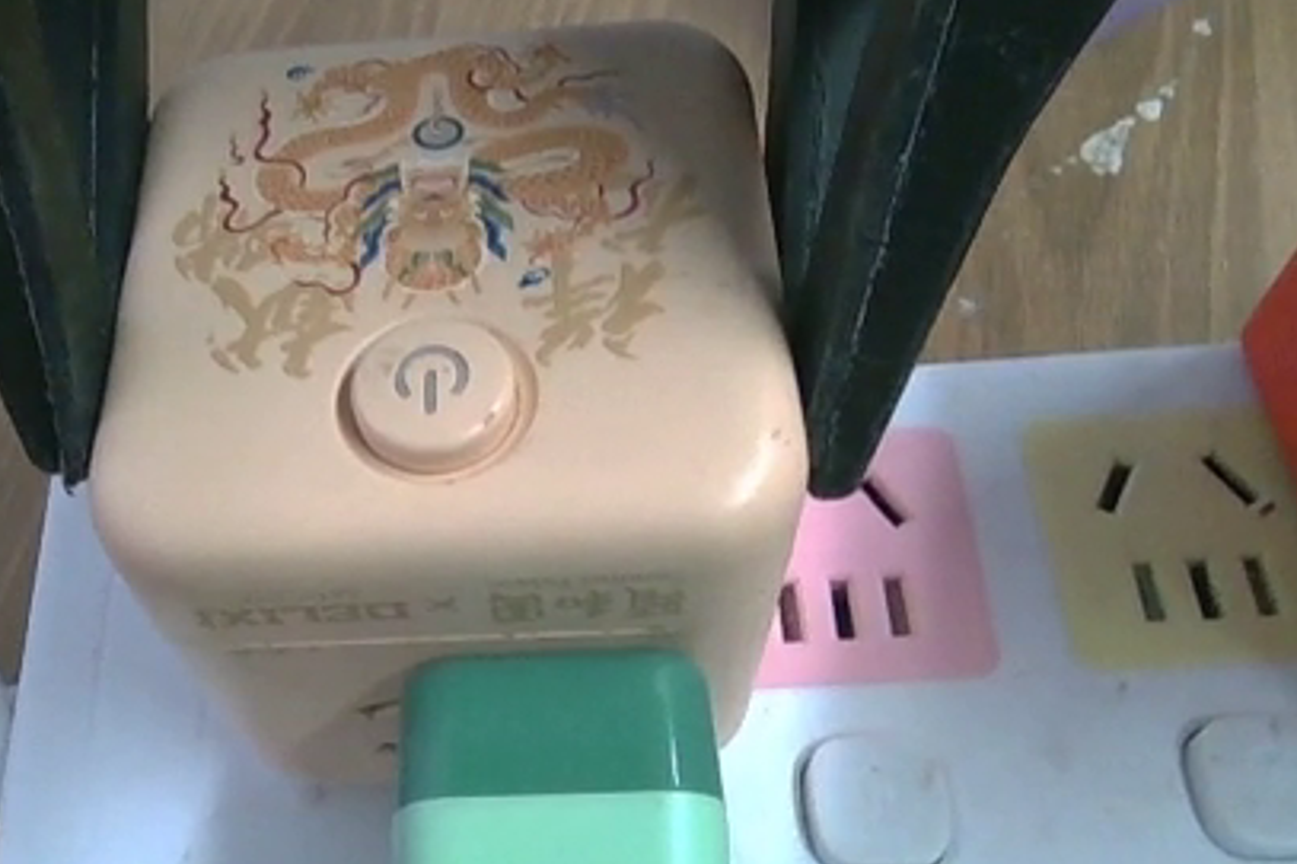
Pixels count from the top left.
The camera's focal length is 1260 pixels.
Which lies at a shorter distance from the camera: the cream cube socket near column 457, row 396 or the white power strip near column 1021, row 830?
The cream cube socket.
Could you tell me the width of the cream cube socket near column 457, row 396 (cm)?
5.4 cm.
